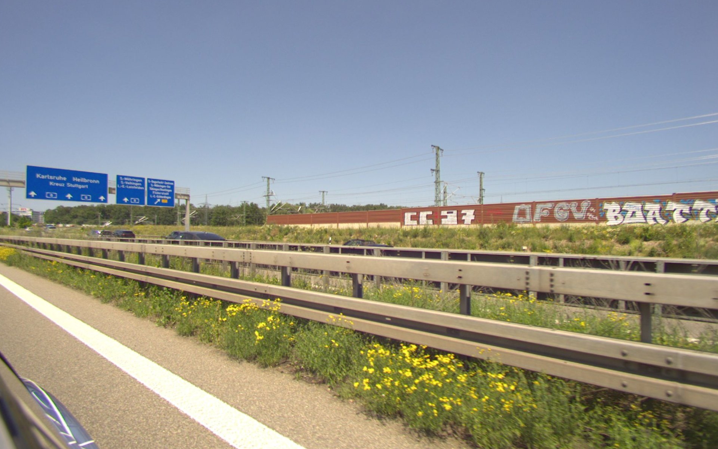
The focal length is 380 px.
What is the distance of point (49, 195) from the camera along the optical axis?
158ft

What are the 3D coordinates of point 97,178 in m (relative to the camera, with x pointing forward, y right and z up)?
(52.31, -36.75, 6.29)

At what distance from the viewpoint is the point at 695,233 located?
25.9 meters

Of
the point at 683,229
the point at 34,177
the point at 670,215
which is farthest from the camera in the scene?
the point at 34,177

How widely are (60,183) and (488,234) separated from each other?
53.7 metres

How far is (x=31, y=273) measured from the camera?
12745 mm

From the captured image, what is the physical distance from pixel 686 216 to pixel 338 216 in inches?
1396

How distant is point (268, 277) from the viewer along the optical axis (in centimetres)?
1219

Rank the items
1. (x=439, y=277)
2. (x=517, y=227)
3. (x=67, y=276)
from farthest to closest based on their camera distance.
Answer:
1. (x=517, y=227)
2. (x=439, y=277)
3. (x=67, y=276)

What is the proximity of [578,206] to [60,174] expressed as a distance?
6095 centimetres

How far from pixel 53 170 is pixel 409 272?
54.2 m

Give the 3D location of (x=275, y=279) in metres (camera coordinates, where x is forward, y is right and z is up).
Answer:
(11.91, -2.66, -1.69)

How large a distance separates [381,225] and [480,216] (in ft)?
41.0

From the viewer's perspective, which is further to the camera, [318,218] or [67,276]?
[318,218]

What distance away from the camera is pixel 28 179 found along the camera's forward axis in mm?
46582

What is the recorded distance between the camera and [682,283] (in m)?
2.36

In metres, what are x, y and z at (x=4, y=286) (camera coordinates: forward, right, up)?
(10.43, -9.97, -1.69)

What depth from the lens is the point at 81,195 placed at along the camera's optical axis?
5082 centimetres

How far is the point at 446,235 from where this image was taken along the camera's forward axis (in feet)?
125

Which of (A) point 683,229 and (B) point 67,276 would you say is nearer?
(B) point 67,276

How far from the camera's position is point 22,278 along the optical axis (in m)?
11.7

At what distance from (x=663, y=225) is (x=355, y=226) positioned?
31.2 metres

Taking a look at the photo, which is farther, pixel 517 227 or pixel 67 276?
pixel 517 227
